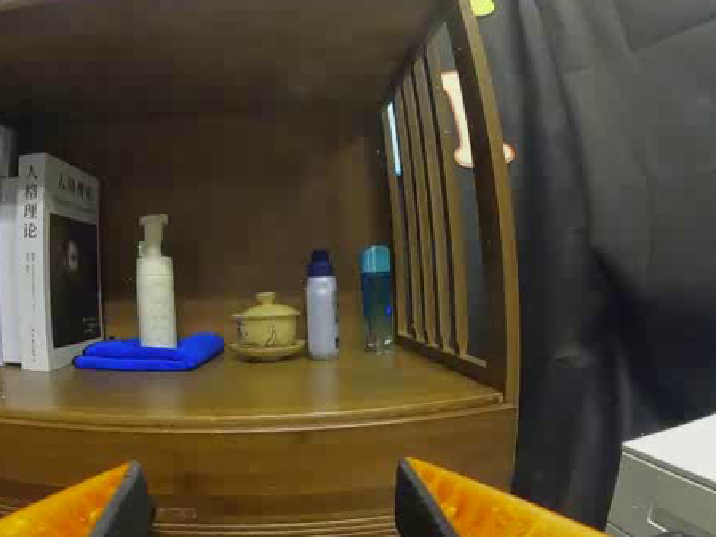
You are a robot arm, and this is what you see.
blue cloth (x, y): 151,358
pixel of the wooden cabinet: 186,131
